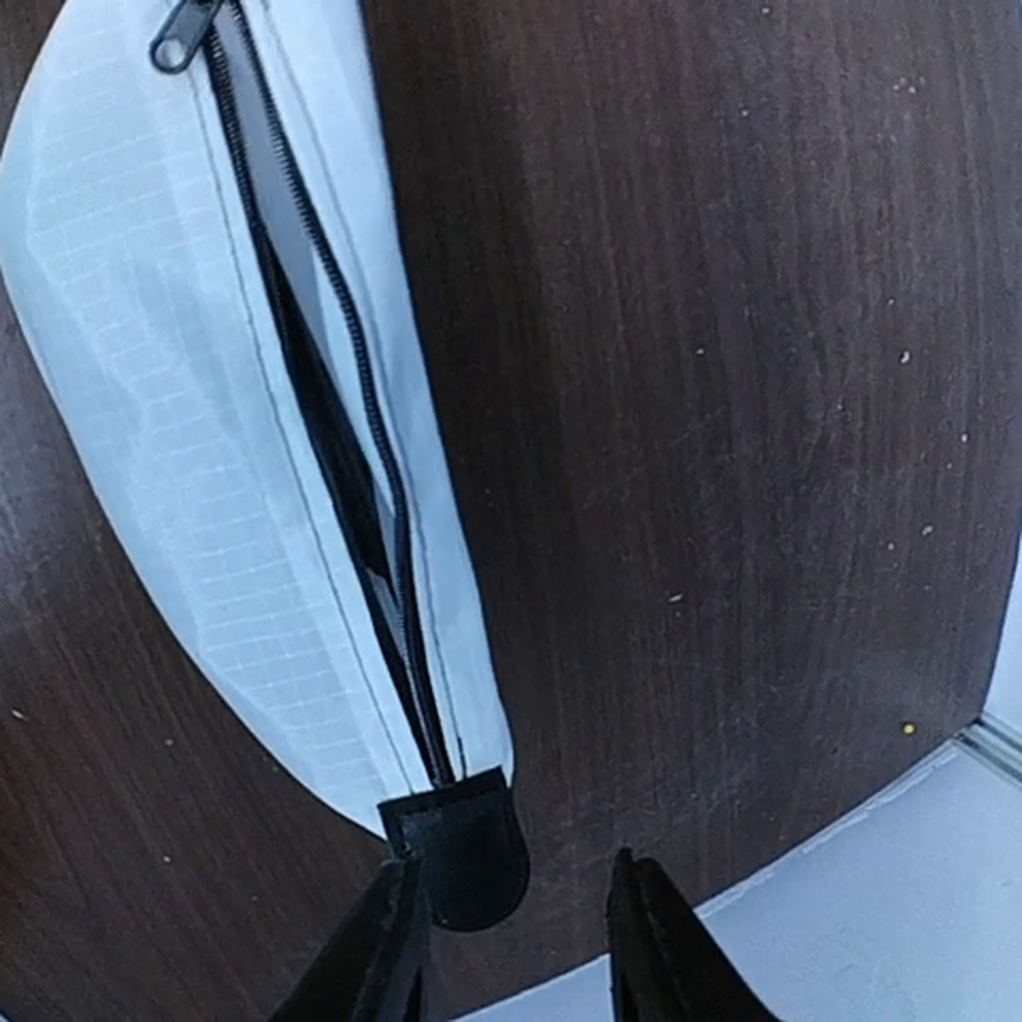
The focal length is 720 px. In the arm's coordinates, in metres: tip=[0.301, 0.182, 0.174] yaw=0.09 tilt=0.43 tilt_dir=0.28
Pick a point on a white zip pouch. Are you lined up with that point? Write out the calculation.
White zip pouch: at (203, 265)
Spot straight below the gripper: (394, 680)
Gap right in the image ~ -0.027 m
Gap up in the image ~ 0.086 m
Image right, in the arm's axes = (cos(yaw), sin(yaw)) = (cos(0.09), sin(0.09)) = (0.996, 0.090)
Image up, in the arm's axes = (-sin(yaw), cos(yaw)) = (-0.090, 0.996)
Move = gap right * image right + gap up * image up = -0.027 * (0.996, 0.090) + 0.086 * (-0.090, 0.996) = (-0.035, 0.083) m
Goal = tip + move = (0.301, 0.182) + (-0.035, 0.083) = (0.266, 0.265) m
Length of the move = sqrt((-0.035)**2 + 0.083**2) = 0.090 m
Lined up (within 0.02 m)? 0.090 >= 0.02, so no
